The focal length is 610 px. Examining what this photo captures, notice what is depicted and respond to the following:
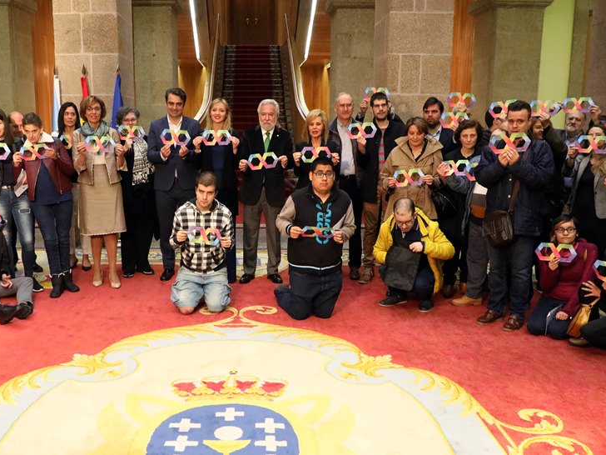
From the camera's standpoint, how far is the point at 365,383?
135 inches

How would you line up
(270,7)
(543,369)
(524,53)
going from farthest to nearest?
(270,7) > (524,53) > (543,369)

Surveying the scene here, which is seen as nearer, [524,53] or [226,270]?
[226,270]

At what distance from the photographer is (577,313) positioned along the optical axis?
406 cm

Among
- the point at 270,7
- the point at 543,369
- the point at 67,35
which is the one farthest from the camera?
the point at 270,7

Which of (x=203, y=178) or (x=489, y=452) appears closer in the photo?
(x=489, y=452)

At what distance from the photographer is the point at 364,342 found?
4084 mm

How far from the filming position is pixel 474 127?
15.5 feet

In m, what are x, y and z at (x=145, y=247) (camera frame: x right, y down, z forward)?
(-1.46, 0.19, 5.56)

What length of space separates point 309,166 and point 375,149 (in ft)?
1.92

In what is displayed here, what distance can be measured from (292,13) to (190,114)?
368 centimetres

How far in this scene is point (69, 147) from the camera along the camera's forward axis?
15.9 feet

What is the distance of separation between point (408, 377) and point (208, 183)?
2037mm

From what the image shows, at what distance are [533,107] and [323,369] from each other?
257cm

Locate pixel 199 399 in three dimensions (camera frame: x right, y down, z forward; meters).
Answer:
(-0.54, 0.89, 3.15)

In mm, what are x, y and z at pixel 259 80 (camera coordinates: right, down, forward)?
(-1046, -3496, 14549)

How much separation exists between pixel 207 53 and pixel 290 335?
1196 cm

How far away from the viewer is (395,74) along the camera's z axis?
20.8ft

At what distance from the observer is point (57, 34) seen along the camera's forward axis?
6.31 m

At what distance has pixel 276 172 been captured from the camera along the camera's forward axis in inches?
208

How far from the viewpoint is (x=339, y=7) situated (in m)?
9.69

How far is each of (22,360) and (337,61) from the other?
739 cm

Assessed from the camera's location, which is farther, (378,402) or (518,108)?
(518,108)
